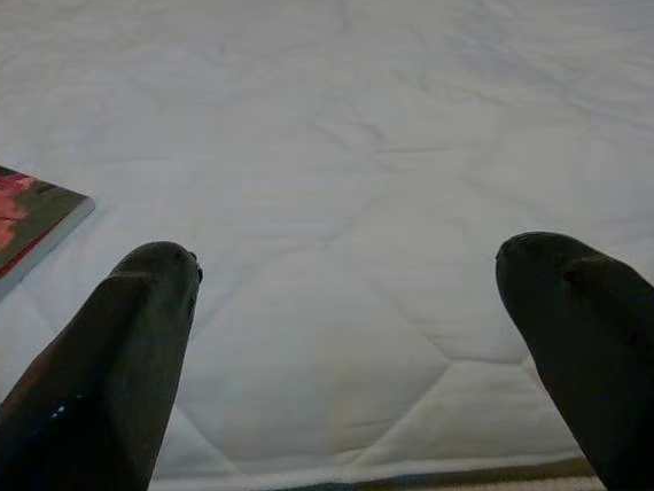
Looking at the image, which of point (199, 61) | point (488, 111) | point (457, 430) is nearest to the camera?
point (457, 430)

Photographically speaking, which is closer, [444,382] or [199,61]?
[444,382]

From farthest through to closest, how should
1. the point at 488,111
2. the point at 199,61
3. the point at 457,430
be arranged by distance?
the point at 199,61 > the point at 488,111 > the point at 457,430

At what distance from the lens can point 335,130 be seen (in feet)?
1.119

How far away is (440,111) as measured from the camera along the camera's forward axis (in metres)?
0.347

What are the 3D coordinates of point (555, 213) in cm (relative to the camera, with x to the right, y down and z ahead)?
(13.3, -1.8, 27.3)

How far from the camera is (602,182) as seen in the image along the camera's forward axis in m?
0.284

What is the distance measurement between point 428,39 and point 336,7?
131mm

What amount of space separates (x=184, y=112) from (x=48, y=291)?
0.589 ft

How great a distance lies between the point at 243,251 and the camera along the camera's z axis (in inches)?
10.65

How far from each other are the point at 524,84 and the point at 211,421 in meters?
0.331

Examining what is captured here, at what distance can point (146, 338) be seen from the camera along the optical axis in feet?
0.233

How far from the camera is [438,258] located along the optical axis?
25.8 cm

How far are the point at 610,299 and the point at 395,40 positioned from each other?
42.1cm

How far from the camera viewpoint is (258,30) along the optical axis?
0.481 meters

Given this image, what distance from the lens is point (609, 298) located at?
2.83 inches

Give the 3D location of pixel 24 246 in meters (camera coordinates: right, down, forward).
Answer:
(-0.185, 0.000, 0.279)

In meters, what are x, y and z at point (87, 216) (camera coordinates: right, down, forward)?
(-0.155, -0.019, 0.296)

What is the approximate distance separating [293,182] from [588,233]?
0.580 ft

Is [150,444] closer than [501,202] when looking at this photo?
Yes

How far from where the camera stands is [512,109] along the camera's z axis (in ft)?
1.123

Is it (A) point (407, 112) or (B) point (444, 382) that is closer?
(B) point (444, 382)

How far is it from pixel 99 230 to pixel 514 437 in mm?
263
